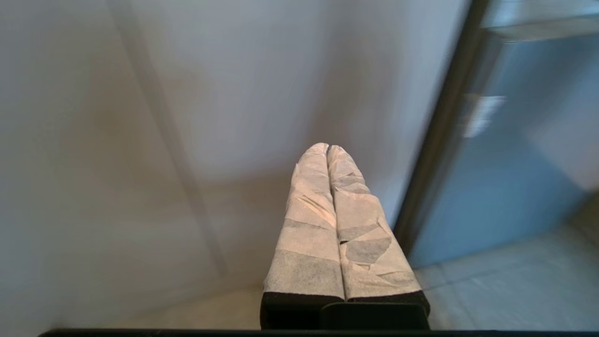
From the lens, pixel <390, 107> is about 601mm away.
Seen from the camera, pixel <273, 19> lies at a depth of 477mm.
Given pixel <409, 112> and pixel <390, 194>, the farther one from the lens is pixel <390, 194>.
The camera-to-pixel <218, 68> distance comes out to 531mm.
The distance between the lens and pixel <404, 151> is 685mm.
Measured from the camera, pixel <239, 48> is 508mm away.
